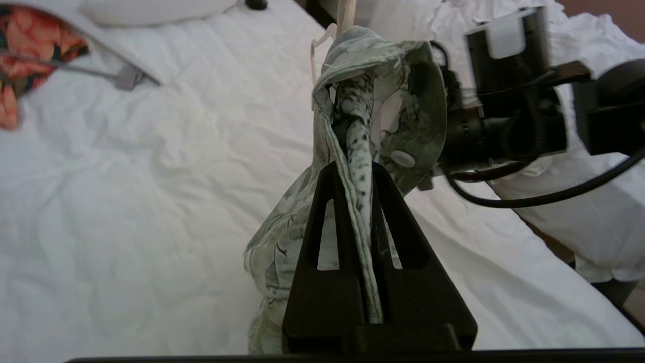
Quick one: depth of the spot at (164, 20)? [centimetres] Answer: Approx. 74.9 cm.
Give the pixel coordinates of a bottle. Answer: Not in the image.
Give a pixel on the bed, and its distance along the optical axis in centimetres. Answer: (126, 177), 47.0 cm
